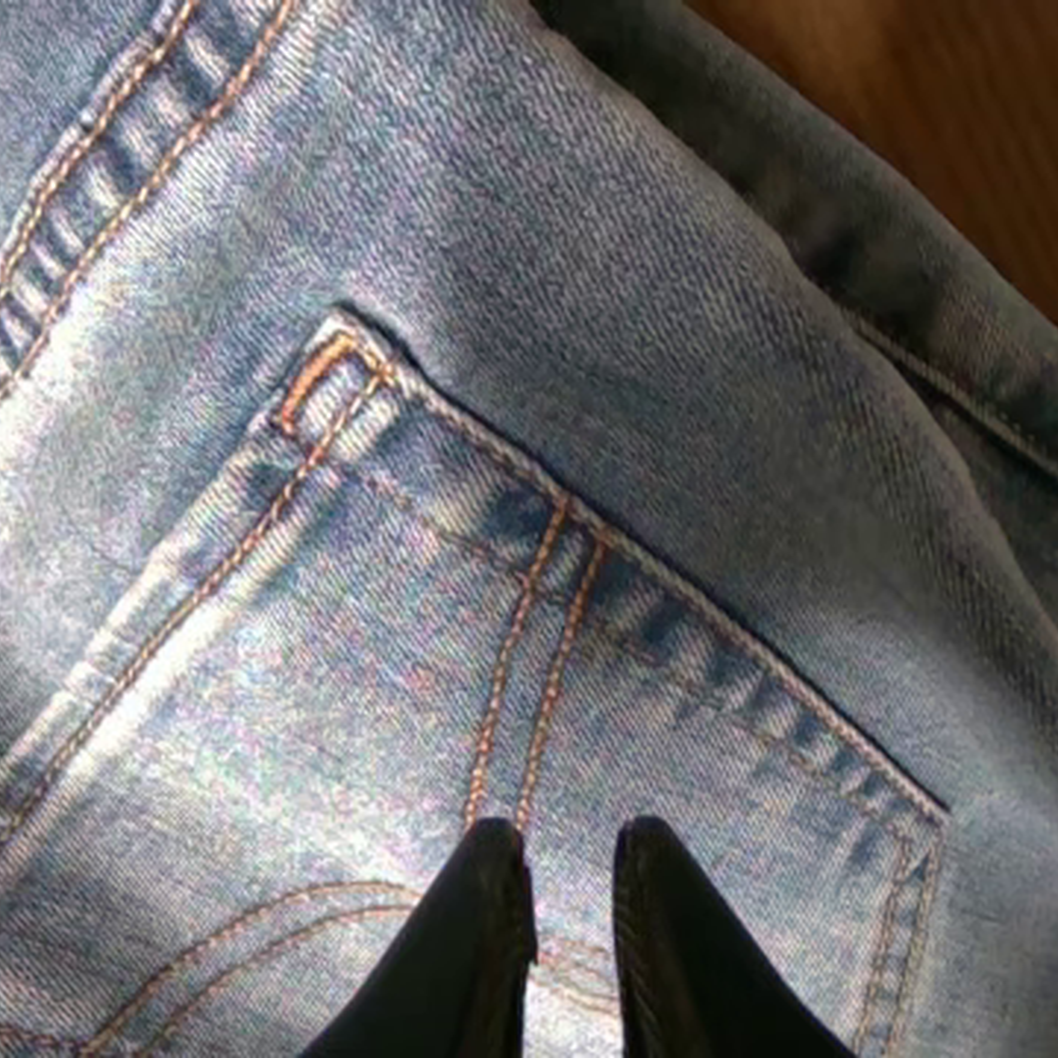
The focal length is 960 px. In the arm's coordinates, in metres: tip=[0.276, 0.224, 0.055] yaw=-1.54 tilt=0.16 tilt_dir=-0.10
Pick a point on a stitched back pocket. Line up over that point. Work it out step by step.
Stitched back pocket: pixel (398, 659)
Where the gripper would land: (561, 733)
Offset right in the image ≈ -0.020 m
Offset up in the image ≈ 0.011 m
Image right, in the arm's axes = (cos(yaw), sin(yaw)) = (cos(-1.54), sin(-1.54)) = (0.031, -1.000)
Image up, in the arm's axes = (-sin(yaw), cos(yaw)) = (1.000, 0.031)
Move = offset right × image right + offset up × image up = -0.020 × (0.031, -1.000) + 0.011 × (1.000, 0.031) = (0.010, 0.020) m
Target = tip + move = (0.276, 0.224) + (0.010, 0.020) = (0.286, 0.244) m
Length of the move = √(0.010² + 0.020²) = 0.022 m
Lined up before the move (within 0.02 m)? 0.022 ≥ 0.02, so no
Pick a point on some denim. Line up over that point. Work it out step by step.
Denim: pixel (351, 436)
Where the gripper would land: (561, 733)
Offset right in the image ≈ -0.023 m
Offset up in the image ≈ 0.040 m
Image right, in the arm's axes = (cos(yaw), sin(yaw)) = (cos(-1.54), sin(-1.54)) = (0.031, -1.000)
Image up, in the arm's axes = (-sin(yaw), cos(yaw)) = (1.000, 0.031)
Move = offset right × image right + offset up × image up = -0.023 × (0.031, -1.000) + 0.040 × (1.000, 0.031) = (0.039, 0.024) m
Target = tip + move = (0.276, 0.224) + (0.039, 0.024) = (0.315, 0.248) m
Length of the move = √(0.039² + 0.024²) = 0.046 m
Lined up before the move (within 0.02 m)? 0.046 ≥ 0.02, so no
